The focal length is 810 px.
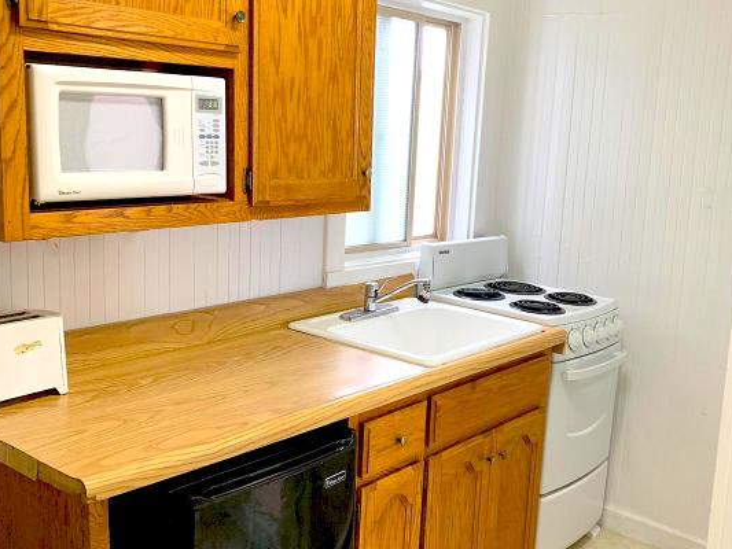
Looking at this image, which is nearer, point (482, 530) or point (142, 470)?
point (142, 470)

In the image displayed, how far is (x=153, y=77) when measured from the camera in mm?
1767

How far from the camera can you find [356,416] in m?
1.98

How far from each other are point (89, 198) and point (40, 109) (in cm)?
21

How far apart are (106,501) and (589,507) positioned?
7.15ft

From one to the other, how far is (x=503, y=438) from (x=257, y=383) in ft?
3.03

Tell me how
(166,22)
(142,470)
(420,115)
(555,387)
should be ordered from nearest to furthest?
(142,470) < (166,22) < (555,387) < (420,115)

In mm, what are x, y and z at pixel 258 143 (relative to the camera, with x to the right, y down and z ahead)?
(-270, -330, 2032)

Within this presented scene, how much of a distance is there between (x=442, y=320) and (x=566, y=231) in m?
0.81

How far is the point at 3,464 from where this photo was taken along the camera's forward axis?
1650 millimetres

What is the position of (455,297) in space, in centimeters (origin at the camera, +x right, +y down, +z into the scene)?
(33, 8, 298)

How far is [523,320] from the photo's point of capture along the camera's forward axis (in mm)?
2775

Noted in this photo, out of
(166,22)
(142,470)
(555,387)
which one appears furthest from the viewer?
(555,387)

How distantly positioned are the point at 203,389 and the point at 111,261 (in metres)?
0.46

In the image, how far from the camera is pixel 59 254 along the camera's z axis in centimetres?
201

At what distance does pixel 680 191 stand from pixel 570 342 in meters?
0.77

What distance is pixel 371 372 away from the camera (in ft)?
6.88

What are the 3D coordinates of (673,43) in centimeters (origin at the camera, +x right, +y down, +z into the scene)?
(113, -85, 296)

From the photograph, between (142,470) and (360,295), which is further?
(360,295)

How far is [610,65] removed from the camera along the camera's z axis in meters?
3.12

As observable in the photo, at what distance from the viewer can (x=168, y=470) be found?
1509mm

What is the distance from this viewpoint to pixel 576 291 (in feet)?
10.9

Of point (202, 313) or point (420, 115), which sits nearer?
point (202, 313)
